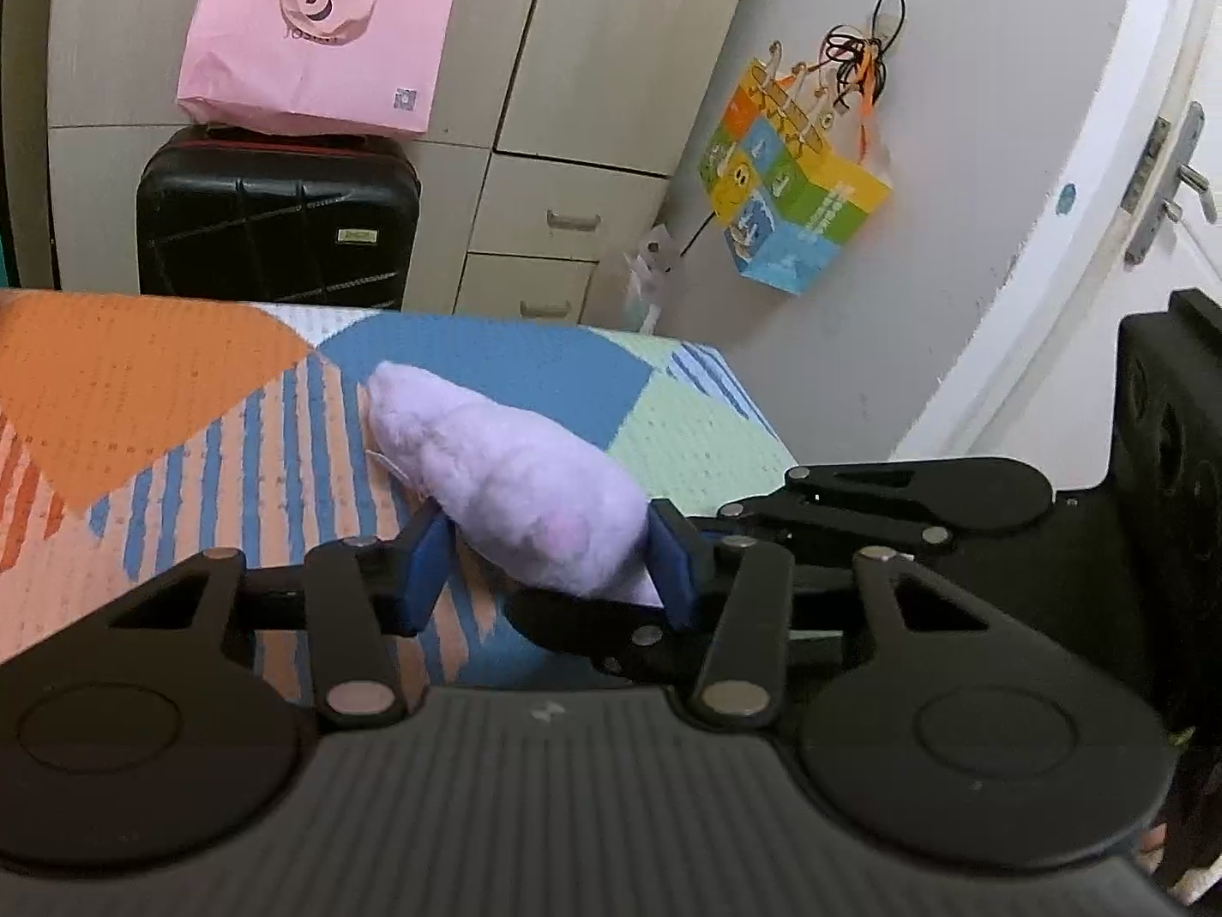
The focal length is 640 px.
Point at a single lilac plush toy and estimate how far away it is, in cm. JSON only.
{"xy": [501, 485], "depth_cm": 14.0}
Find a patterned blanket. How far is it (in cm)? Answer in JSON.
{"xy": [134, 392], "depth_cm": 20.1}
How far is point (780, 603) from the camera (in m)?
0.080
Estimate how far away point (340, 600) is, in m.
0.083
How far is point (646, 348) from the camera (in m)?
0.335
